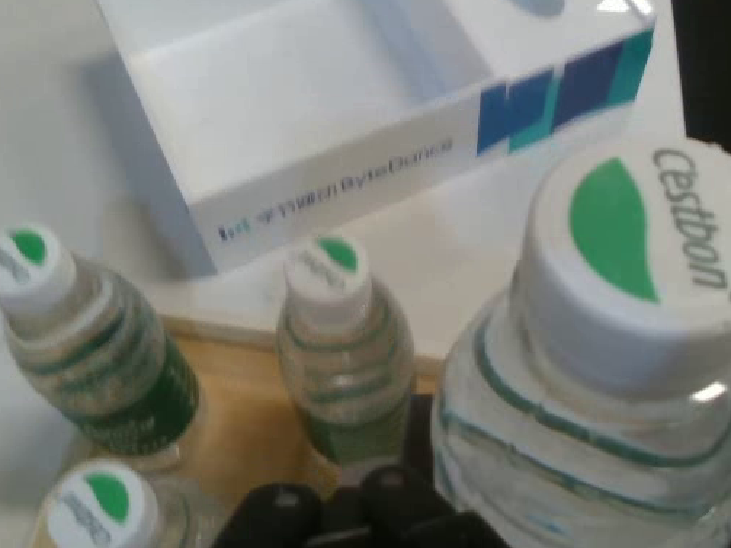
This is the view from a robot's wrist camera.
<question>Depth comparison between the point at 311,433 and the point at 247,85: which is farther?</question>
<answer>the point at 247,85</answer>
